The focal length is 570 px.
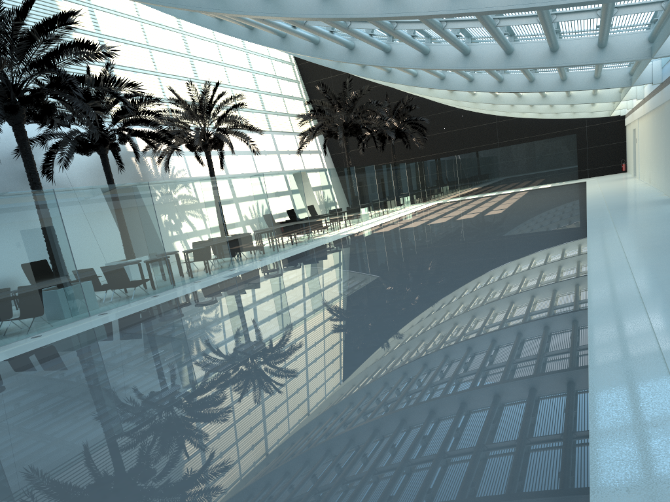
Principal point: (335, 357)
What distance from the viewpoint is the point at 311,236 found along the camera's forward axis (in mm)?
21923

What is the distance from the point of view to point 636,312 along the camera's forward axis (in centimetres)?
598

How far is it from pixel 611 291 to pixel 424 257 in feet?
20.1

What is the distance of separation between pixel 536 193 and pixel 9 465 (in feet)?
94.6

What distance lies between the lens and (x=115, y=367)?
24.6 feet

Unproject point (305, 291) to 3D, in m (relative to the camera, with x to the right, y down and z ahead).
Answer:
(-0.57, -1.25, 10.97)

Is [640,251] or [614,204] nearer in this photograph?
[640,251]

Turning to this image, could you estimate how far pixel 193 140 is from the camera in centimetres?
2263

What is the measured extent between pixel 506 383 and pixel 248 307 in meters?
6.41

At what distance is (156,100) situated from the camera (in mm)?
18331

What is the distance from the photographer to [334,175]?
78.9ft

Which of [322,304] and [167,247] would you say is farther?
[167,247]

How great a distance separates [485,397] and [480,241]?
10.3 meters

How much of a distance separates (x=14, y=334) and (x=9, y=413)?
4.97 m

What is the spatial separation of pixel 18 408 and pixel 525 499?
5.63m

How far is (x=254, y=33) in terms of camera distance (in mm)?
14952

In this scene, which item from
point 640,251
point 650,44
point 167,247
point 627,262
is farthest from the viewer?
point 167,247

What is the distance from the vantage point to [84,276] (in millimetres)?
12025

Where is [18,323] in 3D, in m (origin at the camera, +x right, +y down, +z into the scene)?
(-5.88, -0.62, 10.60)

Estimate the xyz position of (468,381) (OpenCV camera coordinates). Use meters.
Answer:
(1.15, 0.21, 4.92)

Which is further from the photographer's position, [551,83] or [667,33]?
[551,83]

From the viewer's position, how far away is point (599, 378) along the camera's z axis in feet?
14.7

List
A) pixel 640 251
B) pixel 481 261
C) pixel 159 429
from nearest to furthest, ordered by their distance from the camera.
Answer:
pixel 159 429
pixel 640 251
pixel 481 261
